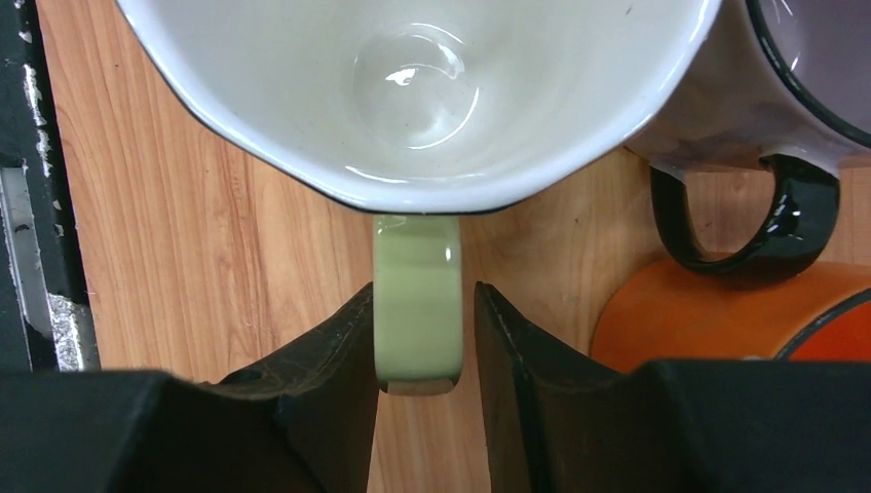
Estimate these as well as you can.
> Does going left move the gripper away from the dark handle at (785, 247)? Format: JSON
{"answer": true}
> Someone wants to drag the mug at (427, 107) to the dark handle at (785, 247). Do they drag it right or left in the picture? Format: JSON
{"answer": "right"}
> Using the mug at (427, 107) as the baseline, is the dark handle at (785, 247) farther from the camera or closer to it? Format: JSON
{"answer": "closer"}
> To reach the mug at (427, 107) in this image, which way should the dark handle at (785, 247) go vertically? Format: JSON
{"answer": "up"}
